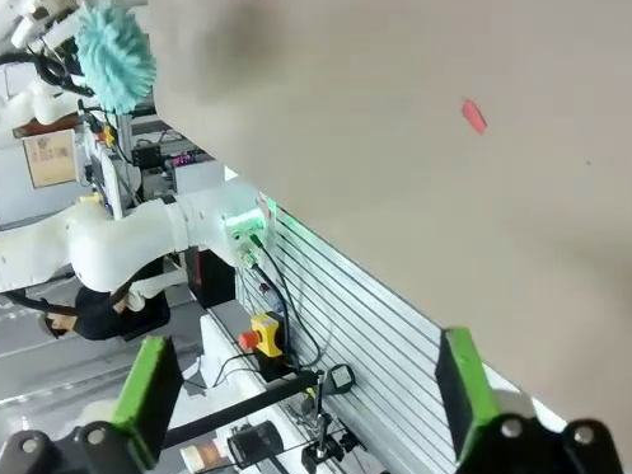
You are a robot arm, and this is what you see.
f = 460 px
Need the camera-distance difference: the spot at (321, 473) minus the spot at (546, 348). (Unit: centimeters)

50.1 centimeters

Of the spot at (260, 381) and the spot at (614, 296), which sits deeper in the scene?

The spot at (260, 381)

What is the true 3D distance from the spot at (260, 381) to the spot at (321, 473), in centimeters?

25.8 centimeters

Quick check: how far is the spot at (614, 296) from the spot at (218, 334), in centimeters?

108.1 centimeters

